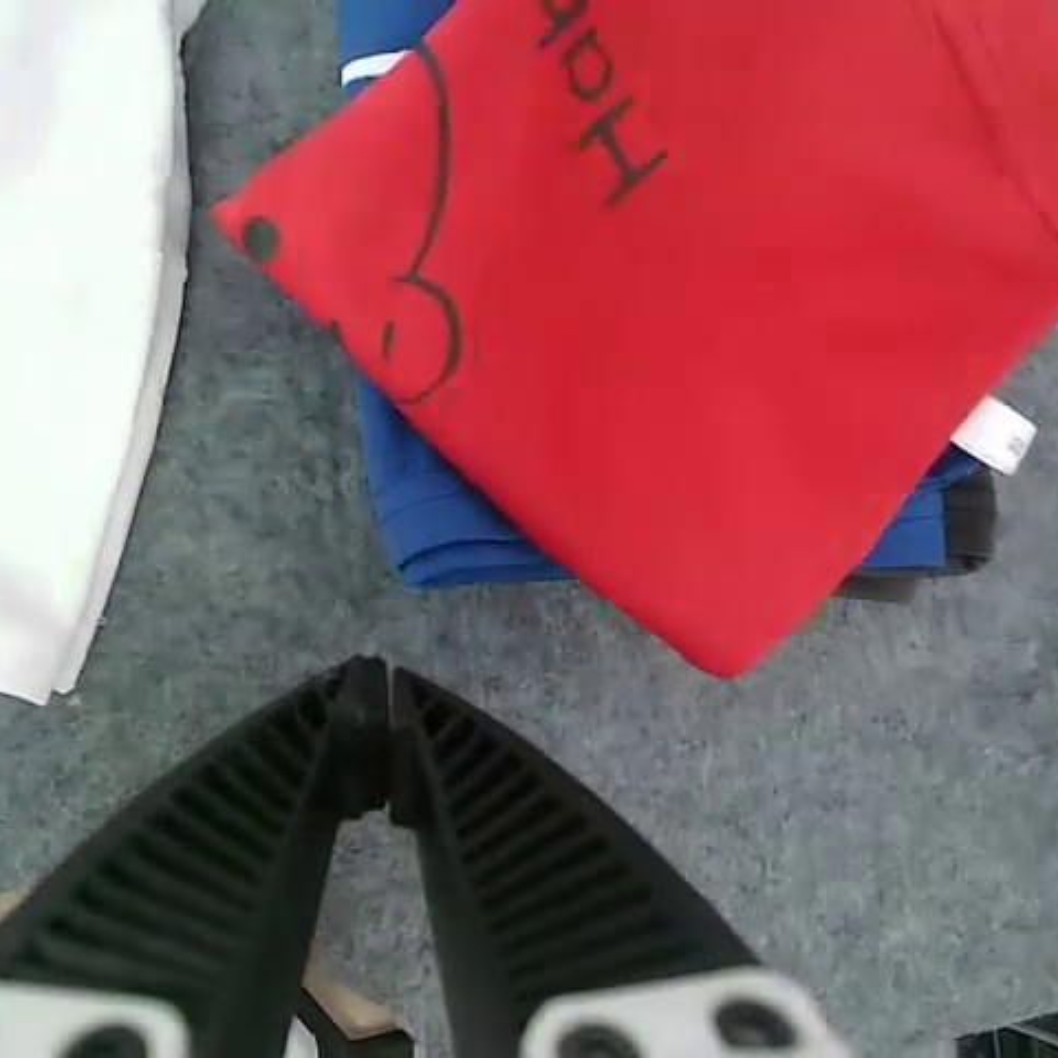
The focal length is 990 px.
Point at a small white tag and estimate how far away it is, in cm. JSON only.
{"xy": [995, 433], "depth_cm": 22.2}
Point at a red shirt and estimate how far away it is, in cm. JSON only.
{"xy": [770, 375], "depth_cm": 21.3}
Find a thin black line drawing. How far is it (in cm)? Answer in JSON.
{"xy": [446, 150], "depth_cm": 19.9}
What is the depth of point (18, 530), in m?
0.228
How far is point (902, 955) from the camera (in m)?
0.288
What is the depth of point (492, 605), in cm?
25.6
